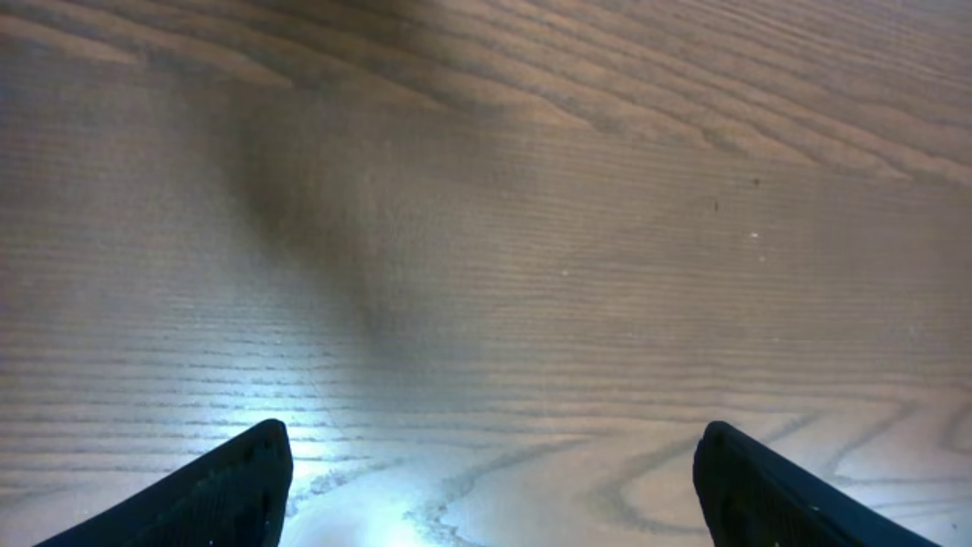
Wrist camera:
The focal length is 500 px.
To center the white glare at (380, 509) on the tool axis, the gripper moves 56 mm left and 149 mm down.
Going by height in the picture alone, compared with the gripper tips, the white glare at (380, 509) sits lower.
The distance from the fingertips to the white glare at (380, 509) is 190 mm.
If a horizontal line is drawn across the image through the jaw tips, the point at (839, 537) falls below it.
